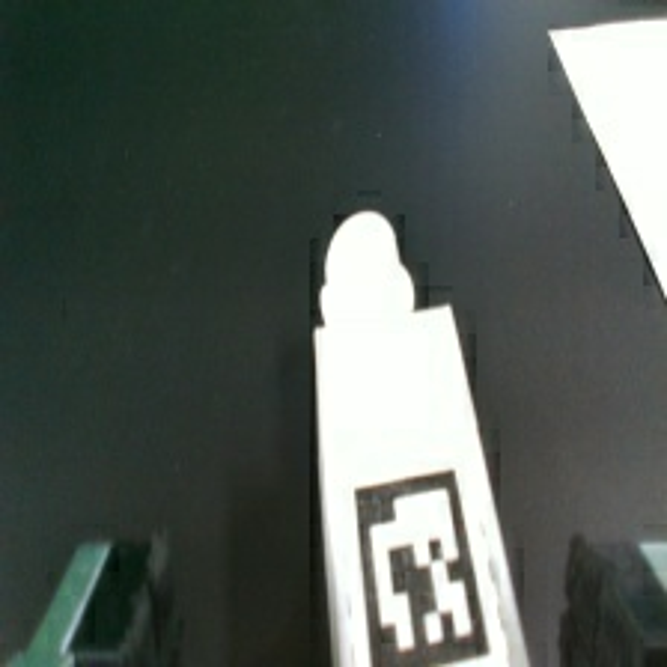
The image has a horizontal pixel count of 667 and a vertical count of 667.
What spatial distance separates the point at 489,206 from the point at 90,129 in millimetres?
152

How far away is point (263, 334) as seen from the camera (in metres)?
0.14

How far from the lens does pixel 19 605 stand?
0.11 meters

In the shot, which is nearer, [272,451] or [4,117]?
[272,451]

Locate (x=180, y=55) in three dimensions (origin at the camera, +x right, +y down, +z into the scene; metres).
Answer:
(-0.068, -0.066, 0.203)

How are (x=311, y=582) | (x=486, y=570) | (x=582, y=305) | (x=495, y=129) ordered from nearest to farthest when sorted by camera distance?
(x=486, y=570) < (x=311, y=582) < (x=582, y=305) < (x=495, y=129)

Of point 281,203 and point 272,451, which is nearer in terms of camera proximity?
point 272,451

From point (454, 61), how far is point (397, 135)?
0.128ft

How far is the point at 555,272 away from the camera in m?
0.15

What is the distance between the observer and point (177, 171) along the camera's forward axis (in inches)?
6.84

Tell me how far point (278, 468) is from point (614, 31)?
186mm

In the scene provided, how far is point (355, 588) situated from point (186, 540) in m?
0.05

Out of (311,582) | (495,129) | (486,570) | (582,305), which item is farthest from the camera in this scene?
(495,129)

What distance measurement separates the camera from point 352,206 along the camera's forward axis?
0.17 metres

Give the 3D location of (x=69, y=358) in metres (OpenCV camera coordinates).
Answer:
(-0.080, 0.005, 0.141)

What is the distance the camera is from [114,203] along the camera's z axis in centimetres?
16.7

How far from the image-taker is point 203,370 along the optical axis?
0.457 feet

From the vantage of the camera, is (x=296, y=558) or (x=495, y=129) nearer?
(x=296, y=558)

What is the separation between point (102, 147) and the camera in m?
0.18

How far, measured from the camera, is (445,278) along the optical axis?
15.2 cm

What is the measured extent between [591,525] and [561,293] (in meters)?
0.05

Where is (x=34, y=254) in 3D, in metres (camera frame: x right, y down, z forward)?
(-0.102, -0.014, 0.158)

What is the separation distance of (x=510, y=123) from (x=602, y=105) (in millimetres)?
38
